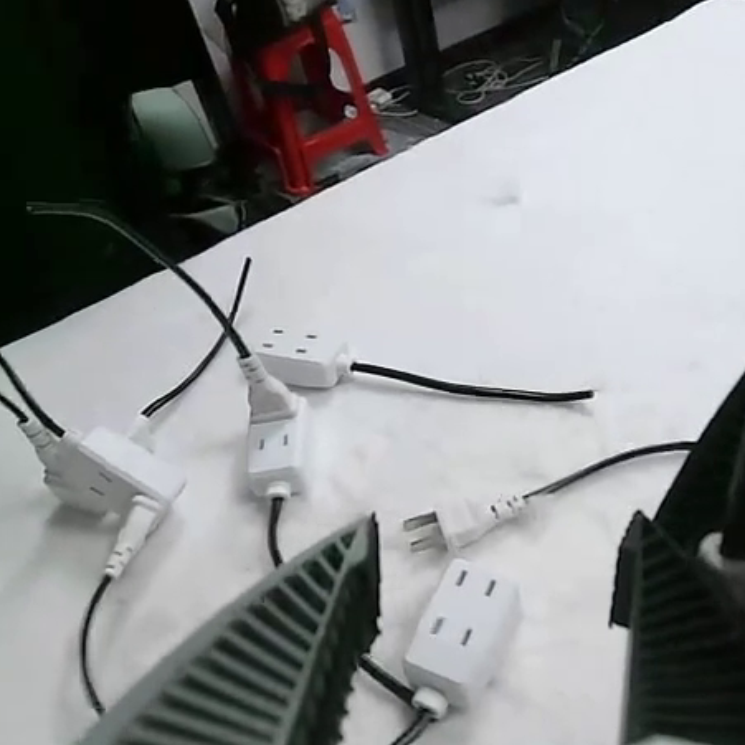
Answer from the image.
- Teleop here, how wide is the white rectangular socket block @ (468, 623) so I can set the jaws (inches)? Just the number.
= 1.3
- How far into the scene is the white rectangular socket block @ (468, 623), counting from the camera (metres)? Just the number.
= 0.279
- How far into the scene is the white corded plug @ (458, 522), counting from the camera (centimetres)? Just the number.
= 31.8
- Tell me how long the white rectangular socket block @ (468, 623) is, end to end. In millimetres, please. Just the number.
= 47
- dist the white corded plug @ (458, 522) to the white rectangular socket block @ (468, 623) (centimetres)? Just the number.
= 5.0
